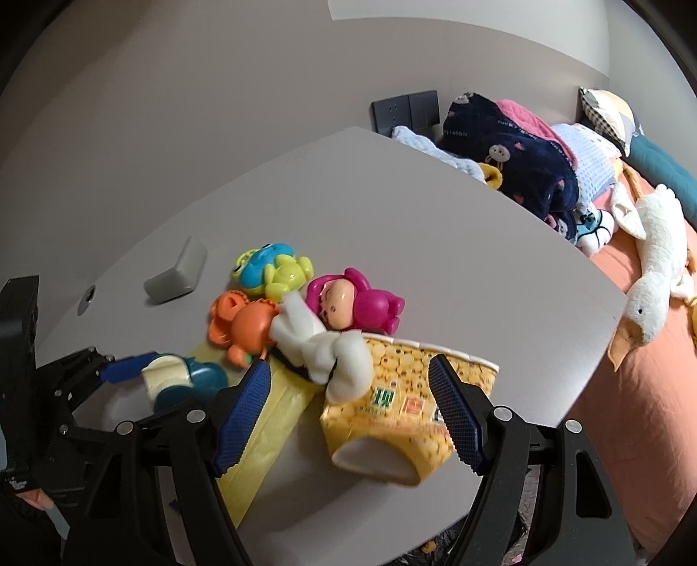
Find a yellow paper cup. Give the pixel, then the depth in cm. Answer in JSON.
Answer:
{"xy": [401, 418], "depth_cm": 13.3}

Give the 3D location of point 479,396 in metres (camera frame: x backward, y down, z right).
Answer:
(-0.083, 0.037, 0.047)

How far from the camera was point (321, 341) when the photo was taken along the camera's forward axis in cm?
13.3

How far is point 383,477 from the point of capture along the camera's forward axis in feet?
0.381

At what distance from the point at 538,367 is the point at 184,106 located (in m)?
0.497

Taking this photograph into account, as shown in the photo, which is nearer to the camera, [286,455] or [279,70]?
[286,455]

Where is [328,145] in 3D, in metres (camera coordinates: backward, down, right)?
(-0.387, -0.239, -0.032)

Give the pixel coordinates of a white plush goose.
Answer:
(654, 283)

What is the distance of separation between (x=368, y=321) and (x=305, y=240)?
0.127m

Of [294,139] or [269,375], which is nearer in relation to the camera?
[269,375]

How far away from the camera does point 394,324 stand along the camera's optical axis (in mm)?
165

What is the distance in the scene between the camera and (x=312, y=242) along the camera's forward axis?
0.254 metres

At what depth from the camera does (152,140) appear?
0.262 meters

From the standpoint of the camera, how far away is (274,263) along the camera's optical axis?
205 millimetres

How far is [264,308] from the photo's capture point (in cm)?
18.2

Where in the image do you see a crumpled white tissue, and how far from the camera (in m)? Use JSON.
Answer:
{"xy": [323, 344], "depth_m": 0.131}

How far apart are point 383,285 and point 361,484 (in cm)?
14.5

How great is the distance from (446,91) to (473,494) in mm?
688

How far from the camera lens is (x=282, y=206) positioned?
0.303 meters

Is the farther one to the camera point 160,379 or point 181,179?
point 181,179
